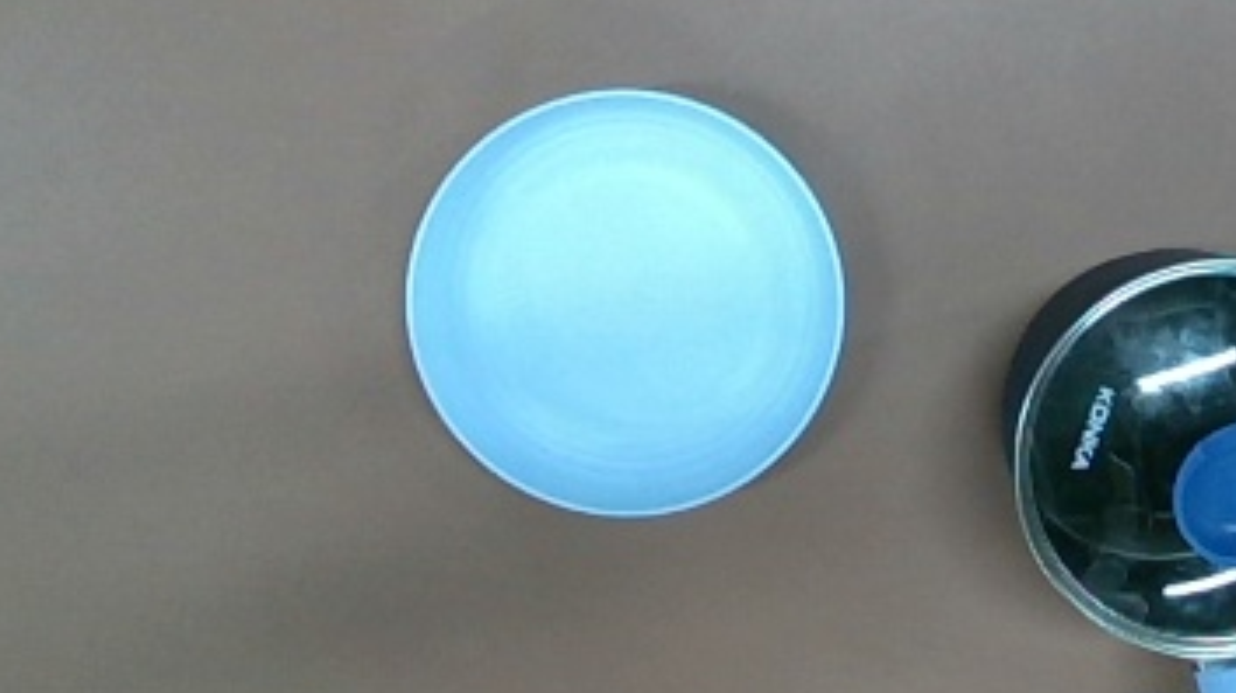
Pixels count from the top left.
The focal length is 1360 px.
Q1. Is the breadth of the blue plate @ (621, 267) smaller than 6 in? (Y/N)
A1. N.

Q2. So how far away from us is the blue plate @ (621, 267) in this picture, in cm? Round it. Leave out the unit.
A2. 64

